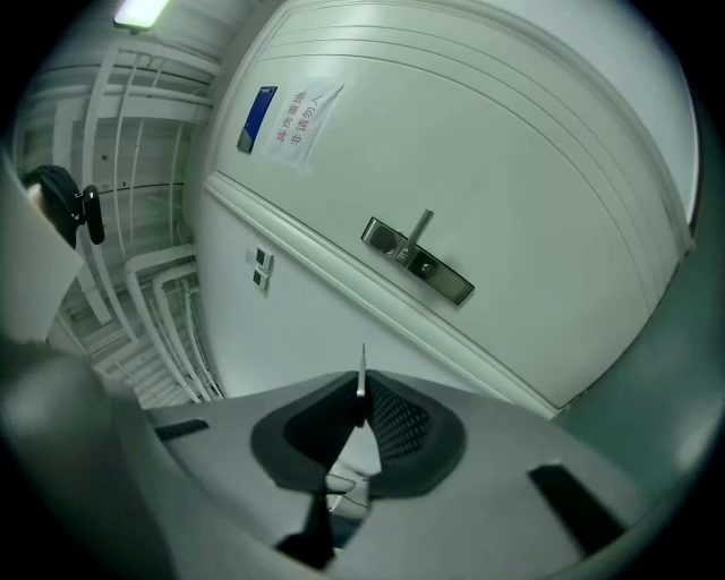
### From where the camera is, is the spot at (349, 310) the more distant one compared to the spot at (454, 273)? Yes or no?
yes

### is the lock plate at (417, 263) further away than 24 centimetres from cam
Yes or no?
yes

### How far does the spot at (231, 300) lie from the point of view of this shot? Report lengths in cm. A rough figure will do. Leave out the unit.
89

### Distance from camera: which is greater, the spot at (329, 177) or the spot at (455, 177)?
spot at (329, 177)

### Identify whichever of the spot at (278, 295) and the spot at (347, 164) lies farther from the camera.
spot at (278, 295)

